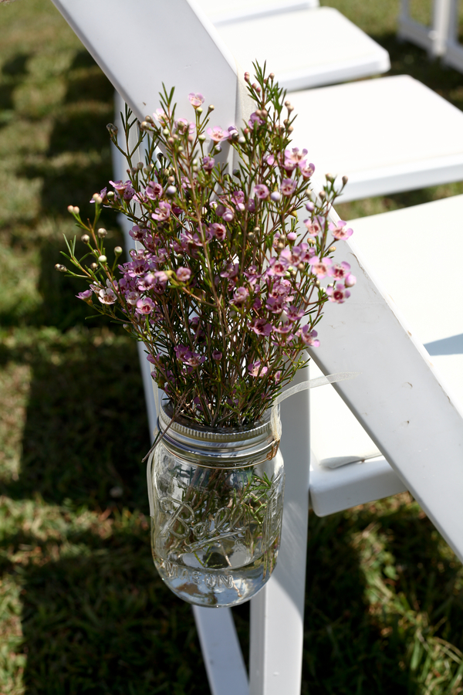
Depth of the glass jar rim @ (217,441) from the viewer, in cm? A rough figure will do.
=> 58 cm.
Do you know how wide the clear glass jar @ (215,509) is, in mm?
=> 79 mm.
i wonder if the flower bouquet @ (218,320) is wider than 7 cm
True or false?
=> True.
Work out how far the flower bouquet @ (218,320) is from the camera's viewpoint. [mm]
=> 554 mm.
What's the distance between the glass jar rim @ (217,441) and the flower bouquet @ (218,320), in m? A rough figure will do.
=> 0.07 m.
